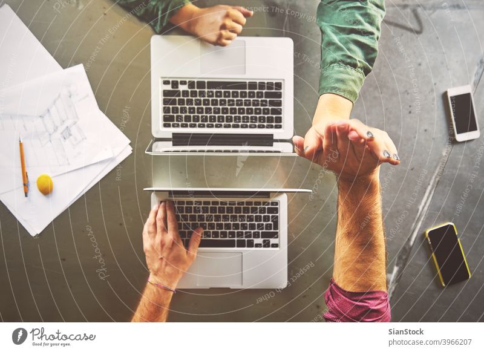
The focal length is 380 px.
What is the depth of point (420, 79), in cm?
88.1
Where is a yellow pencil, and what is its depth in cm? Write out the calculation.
Pixel: (23, 167)
Edge pixels: (20, 136), (26, 195)
Apparent size = √((26 − 20)² + (195 − 136)²) = 59 px
Real size ≈ 13.0 cm
Depth = focal length × real size ÷ apparent size = 380 × 13.0 ÷ 59 = 83.7 cm
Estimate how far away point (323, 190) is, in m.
0.89
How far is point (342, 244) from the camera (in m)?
0.88
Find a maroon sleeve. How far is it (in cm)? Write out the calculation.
Pixel: (356, 305)
Edge pixels: (325, 301), (389, 309)
Apparent size = √((389 − 325)² + (309 − 301)²) = 64 px
Real size ≈ 14.4 cm
Depth = focal length × real size ÷ apparent size = 380 × 14.4 ÷ 64 = 85.5 cm
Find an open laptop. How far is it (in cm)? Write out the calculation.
Pixel: (233, 234)
Edge pixels: (144, 189), (286, 265)
Apparent size = √((286 − 144)² + (265 − 189)²) = 161 px
Real size ≈ 35.9 cm
Depth = focal length × real size ÷ apparent size = 380 × 35.9 ÷ 161 = 84.7 cm
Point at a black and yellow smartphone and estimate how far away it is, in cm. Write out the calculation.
Pixel: (448, 254)
Edge pixels: (438, 225), (457, 282)
Apparent size = √((457 − 438)² + (282 − 225)²) = 60 px
Real size ≈ 13.8 cm
Depth = focal length × real size ÷ apparent size = 380 × 13.8 ÷ 60 = 87.4 cm
